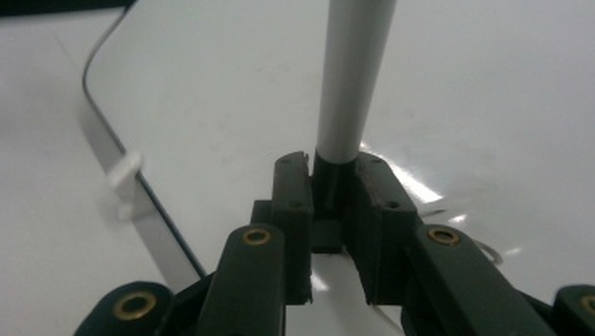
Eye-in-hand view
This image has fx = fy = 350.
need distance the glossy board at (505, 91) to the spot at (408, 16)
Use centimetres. 4.8 centimeters
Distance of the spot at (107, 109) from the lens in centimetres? 20.4 centimeters
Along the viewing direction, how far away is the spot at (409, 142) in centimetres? 11.2 centimeters
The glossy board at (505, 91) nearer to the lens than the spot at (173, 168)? yes
